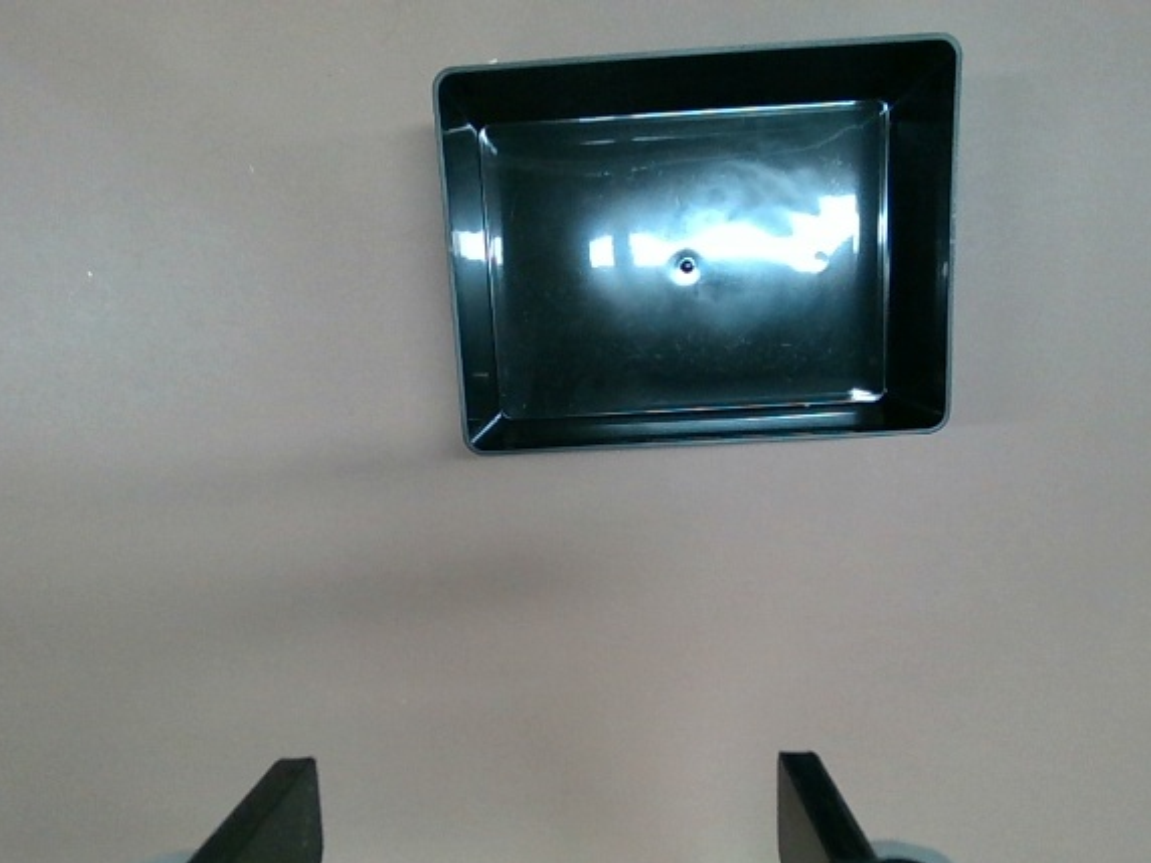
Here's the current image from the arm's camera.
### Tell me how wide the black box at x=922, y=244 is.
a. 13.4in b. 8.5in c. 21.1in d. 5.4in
a.

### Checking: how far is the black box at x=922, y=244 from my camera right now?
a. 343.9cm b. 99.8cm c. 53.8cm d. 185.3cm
c.

